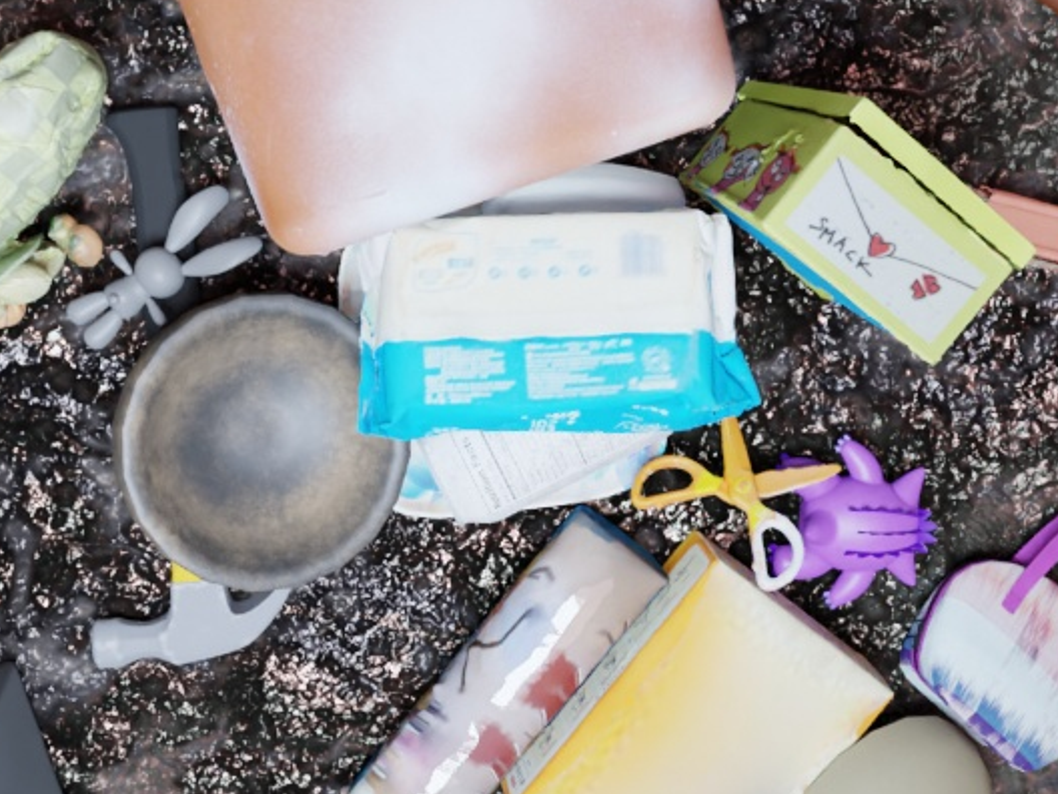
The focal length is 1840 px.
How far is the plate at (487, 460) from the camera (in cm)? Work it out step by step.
Edges: (509, 195), (509, 516)
Physical size across the line of sight ~ 18.7 cm
Size in the image = 516 - 195 = 321 px
Depth = focal length * physical size / size in the image = 1840 * 18.7 / 321 = 107.2 cm
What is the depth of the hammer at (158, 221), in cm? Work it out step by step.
Edges: (172, 107), (154, 659)
Physical size across the line of sight ~ 31.6 cm
Size in the image = sqrt((172 - 154)**2 + (659 - 107)**2) = 552 px
Depth = focal length * physical size / size in the image = 1840 * 31.6 / 552 = 105.3 cm
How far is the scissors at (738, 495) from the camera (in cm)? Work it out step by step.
Edges: (632, 481), (805, 559)
Physical size across the line of sight ~ 11.0 cm
Size in the image = sqrt((805 - 632)**2 + (559 - 481)**2) = 190 px
Depth = focal length * physical size / size in the image = 1840 * 11.0 / 190 = 106.5 cm
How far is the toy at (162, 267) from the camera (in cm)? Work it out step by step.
Edges: (64, 310), (231, 197)
Physical size across the line of sight ~ 11.1 cm
Size in the image = sqrt((231 - 64)**2 + (310 - 197)**2) = 202 px
Depth = focal length * physical size / size in the image = 1840 * 11.1 / 202 = 101.1 cm
